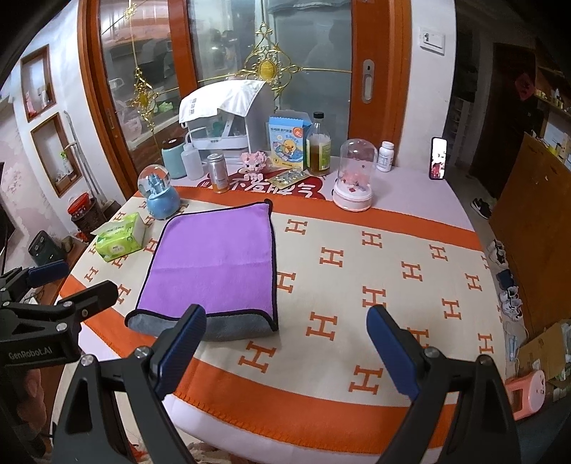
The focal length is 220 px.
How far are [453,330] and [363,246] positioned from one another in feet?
0.874

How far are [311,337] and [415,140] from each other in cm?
73.5

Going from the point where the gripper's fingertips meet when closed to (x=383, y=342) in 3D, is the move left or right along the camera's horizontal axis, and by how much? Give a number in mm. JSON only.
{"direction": "right", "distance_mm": 49}

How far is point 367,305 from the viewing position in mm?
360

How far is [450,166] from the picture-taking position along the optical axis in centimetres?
236.0

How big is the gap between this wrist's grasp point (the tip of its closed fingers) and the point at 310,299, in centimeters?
25.8

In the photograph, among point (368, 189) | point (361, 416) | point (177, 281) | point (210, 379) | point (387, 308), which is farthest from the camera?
point (368, 189)

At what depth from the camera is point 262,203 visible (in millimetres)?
541

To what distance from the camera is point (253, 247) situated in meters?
0.461

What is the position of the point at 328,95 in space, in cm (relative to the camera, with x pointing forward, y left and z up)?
(64.0, -15.1, 53.7)

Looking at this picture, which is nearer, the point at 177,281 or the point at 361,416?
the point at 361,416

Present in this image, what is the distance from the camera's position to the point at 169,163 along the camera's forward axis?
0.665m

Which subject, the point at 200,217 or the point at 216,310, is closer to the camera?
the point at 216,310

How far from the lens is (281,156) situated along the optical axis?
2.239 ft

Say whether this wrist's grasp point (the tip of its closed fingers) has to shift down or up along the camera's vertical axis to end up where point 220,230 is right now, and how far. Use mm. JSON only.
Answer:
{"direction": "up", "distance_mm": 72}

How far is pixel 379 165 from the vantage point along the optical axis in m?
0.671

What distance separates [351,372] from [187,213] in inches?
21.05

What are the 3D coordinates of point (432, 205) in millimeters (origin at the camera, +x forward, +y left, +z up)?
(548, -443, 121)

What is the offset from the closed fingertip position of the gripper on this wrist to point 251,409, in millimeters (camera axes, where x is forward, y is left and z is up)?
(122, 52, -205)

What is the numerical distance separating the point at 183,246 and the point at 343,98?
706 millimetres

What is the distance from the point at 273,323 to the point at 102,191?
187.3 centimetres

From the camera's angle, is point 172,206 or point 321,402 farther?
point 172,206

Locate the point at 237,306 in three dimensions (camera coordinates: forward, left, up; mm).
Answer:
(370, 87, -107)

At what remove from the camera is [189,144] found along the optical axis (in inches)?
24.52

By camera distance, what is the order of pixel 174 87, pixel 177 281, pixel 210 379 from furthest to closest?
pixel 174 87 → pixel 177 281 → pixel 210 379

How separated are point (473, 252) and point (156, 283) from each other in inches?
30.37

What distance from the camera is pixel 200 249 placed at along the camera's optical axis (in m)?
0.463
